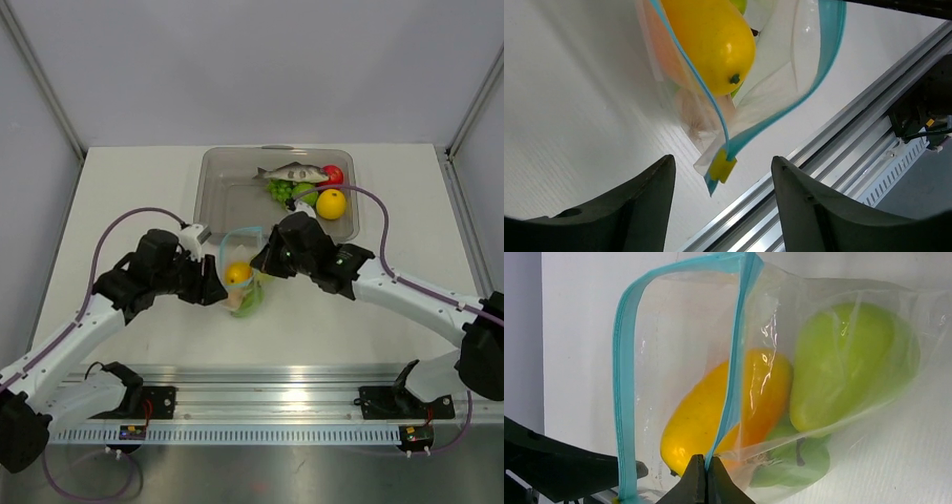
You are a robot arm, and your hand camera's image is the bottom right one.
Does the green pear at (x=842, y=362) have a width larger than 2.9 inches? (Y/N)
Y
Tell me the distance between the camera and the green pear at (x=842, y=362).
8.6 inches
